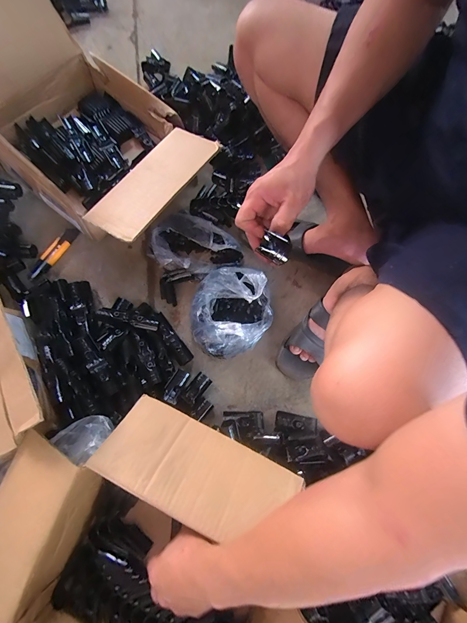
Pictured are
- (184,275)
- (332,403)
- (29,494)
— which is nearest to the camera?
(332,403)

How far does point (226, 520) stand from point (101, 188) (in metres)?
0.708

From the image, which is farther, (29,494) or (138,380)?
(138,380)

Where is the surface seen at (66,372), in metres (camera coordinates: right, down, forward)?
(-0.327, 0.120, 0.570)

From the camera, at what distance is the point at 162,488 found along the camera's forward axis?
16.12 inches

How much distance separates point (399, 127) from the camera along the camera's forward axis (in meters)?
0.436

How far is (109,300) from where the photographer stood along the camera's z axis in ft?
2.217

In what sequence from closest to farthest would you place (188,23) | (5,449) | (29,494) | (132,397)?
(29,494), (5,449), (132,397), (188,23)

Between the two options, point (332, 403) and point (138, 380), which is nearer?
point (332, 403)

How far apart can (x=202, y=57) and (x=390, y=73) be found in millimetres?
886

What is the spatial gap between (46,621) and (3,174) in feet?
3.218

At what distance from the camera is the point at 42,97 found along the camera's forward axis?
68.1cm

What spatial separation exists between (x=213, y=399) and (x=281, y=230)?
383 millimetres

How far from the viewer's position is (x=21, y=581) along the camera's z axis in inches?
15.50

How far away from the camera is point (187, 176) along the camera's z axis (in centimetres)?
59.2

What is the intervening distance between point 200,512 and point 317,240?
534mm

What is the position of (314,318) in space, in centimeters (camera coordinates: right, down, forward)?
(17.3, 1.4, 61.9)

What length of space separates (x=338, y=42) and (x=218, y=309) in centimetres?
48.9

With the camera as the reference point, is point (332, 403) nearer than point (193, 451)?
Yes

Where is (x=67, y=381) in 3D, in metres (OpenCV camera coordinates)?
(-0.323, 0.136, 0.567)

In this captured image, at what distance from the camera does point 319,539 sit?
0.228m

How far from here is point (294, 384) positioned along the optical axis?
24.84 inches

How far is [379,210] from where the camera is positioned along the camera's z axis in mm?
503
